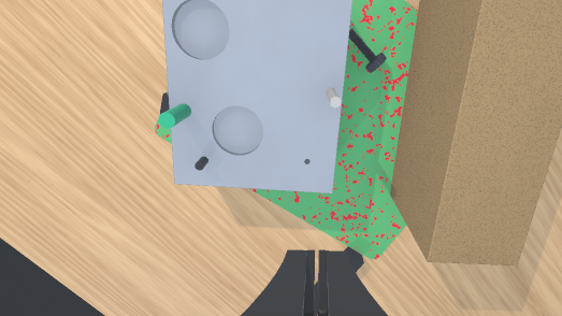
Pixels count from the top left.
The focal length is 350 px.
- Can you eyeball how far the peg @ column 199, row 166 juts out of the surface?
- ~1.4 cm
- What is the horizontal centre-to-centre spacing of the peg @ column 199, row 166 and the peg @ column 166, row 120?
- ~4.1 cm
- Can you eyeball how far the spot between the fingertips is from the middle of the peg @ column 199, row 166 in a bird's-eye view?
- ~8.9 cm
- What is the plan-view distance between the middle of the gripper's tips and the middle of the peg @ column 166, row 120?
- ~9.7 cm
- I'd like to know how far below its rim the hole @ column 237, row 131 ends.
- ~0.5 cm
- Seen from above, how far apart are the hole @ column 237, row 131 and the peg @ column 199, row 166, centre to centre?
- ~3.7 cm
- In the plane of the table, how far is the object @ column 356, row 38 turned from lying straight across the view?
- ~45 degrees
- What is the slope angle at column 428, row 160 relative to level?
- ~90 degrees
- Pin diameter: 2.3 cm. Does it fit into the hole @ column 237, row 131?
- yep
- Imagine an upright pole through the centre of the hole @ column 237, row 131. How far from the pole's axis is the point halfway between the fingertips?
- ~5.6 cm
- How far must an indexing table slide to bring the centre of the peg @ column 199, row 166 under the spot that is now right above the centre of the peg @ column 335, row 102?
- ~11.4 cm
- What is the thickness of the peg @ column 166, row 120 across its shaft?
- ~1.1 cm
